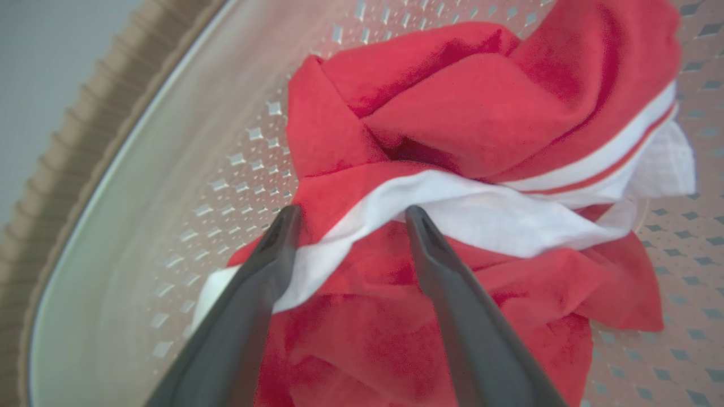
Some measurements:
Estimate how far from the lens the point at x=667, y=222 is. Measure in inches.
6.1in
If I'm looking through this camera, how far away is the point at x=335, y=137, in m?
0.098m
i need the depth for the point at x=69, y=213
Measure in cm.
7.2cm
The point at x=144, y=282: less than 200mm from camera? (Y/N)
Y
